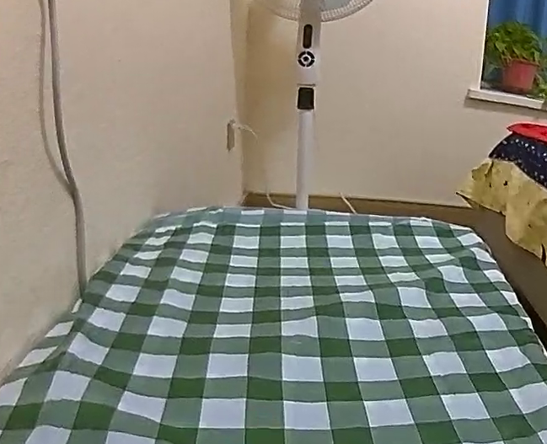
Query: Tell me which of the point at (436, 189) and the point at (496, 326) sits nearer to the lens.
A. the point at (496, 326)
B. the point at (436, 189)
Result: A
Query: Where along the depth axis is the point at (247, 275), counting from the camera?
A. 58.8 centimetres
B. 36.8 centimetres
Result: A
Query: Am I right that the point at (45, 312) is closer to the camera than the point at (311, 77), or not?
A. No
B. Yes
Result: B
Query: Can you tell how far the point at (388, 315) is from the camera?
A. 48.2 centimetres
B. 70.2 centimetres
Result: A
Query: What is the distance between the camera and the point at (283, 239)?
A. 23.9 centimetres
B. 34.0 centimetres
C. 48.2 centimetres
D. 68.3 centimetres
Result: D
